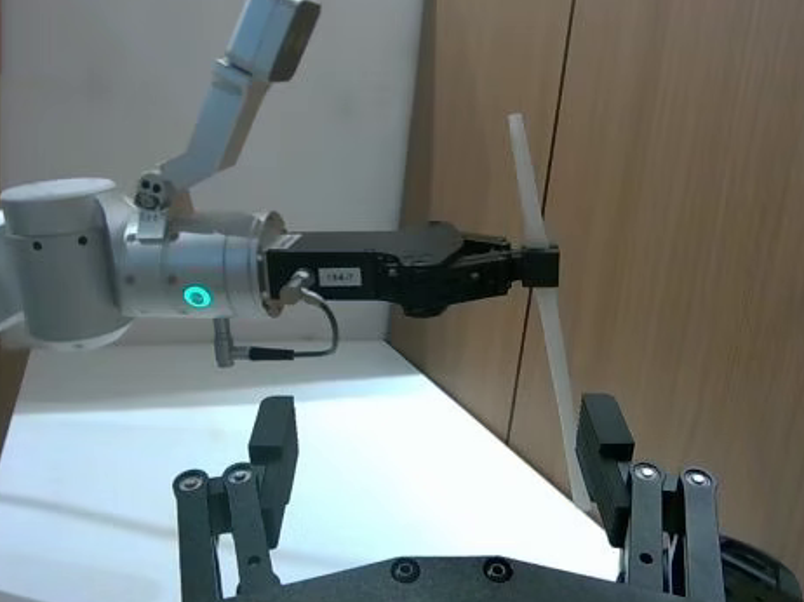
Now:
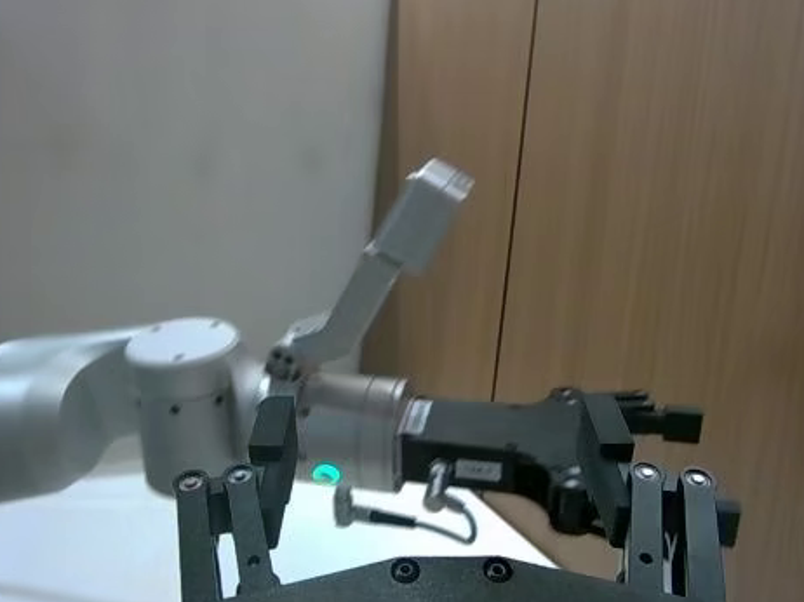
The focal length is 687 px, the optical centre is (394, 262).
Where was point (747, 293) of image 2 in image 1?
[791, 234]
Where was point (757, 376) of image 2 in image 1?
[798, 318]
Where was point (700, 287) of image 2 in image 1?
[742, 230]
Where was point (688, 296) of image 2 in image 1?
[729, 239]
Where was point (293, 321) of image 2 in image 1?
hidden
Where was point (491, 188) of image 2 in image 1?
[527, 134]
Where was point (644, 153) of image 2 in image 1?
[690, 94]
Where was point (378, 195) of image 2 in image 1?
[410, 144]
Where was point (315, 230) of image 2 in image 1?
[346, 177]
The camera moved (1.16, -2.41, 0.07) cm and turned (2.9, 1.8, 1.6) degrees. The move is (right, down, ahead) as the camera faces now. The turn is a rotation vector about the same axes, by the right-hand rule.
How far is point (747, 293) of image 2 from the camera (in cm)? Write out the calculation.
Match in image 1: (791, 234)
Lens distortion: small
Without the rotation = (791, 234) rotated by (-2.9, -1.8, -1.6) degrees = (762, 258)
Disparity in y = 258 - 293 = -35 px
Pixels from centre = 258 - 262 = -4 px
Depth = (focal length * move down - pixels from centre * move ahead) / disparity = (687 * (-2.41) - (-4) * 0.07) / (-35) = (-1655.67 - (-0.28)) / (-35) = -1655.39 / (-35) = 47.3 cm
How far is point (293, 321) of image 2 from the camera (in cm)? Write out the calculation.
Match in image 1: hidden, so can't triangulate
Depth ~ 102.1 cm
